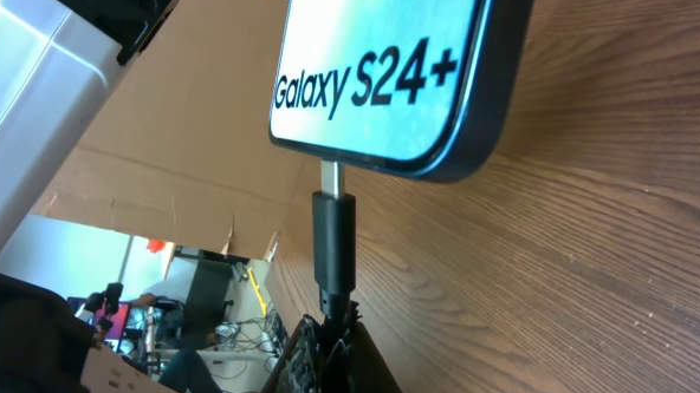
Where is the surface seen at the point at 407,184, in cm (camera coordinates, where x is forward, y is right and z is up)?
(52.8, 7.8, 1.6)

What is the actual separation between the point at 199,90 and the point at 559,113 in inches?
24.43

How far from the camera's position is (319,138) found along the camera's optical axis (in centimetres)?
7.6

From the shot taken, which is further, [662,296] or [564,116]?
[564,116]

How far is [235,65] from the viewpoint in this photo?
74.2 centimetres

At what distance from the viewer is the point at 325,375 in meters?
0.071

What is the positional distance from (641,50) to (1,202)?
0.440 meters

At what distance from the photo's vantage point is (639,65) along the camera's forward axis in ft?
1.013

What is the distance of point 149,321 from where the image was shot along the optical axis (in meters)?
2.327

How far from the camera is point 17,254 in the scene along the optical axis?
3055 millimetres

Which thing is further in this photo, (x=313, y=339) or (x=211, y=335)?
(x=211, y=335)

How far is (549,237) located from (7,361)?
0.386m

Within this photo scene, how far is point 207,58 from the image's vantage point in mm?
716

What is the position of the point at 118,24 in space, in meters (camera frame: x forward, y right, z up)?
(0.171, -0.105, 0.078)

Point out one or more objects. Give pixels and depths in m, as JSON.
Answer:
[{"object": "charger", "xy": [332, 243], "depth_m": 0.082}]

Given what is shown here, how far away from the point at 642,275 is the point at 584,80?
175mm

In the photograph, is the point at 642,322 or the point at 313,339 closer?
the point at 313,339

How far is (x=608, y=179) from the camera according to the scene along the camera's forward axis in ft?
1.004
